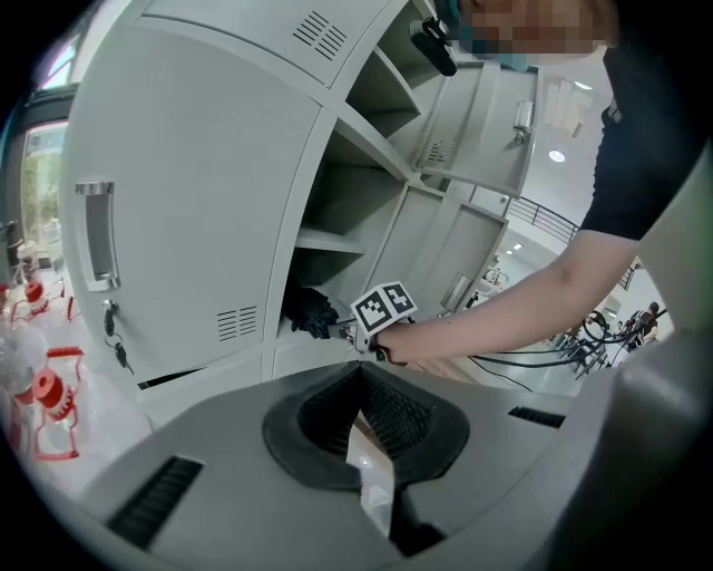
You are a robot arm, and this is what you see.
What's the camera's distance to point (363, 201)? 45.7 cm
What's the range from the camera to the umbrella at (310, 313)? 37.1 cm
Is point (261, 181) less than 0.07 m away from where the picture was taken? no
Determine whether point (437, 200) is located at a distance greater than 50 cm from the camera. no
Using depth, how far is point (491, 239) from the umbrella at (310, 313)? 43.3 cm
